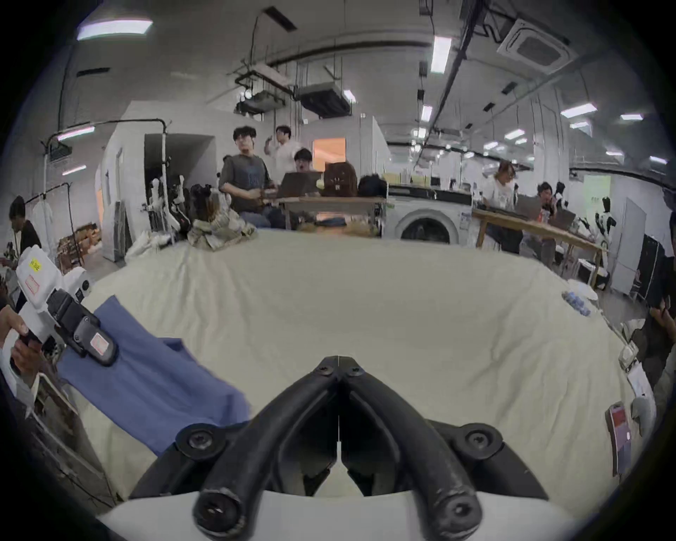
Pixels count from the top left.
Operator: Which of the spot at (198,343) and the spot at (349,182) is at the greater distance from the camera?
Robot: the spot at (349,182)
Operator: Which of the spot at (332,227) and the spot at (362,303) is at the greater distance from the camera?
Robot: the spot at (332,227)
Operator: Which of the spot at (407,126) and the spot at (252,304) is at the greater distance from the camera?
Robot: the spot at (407,126)
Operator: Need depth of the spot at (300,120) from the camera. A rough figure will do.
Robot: 5.1 m
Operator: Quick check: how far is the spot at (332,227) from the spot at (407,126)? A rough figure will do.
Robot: 6.7 m
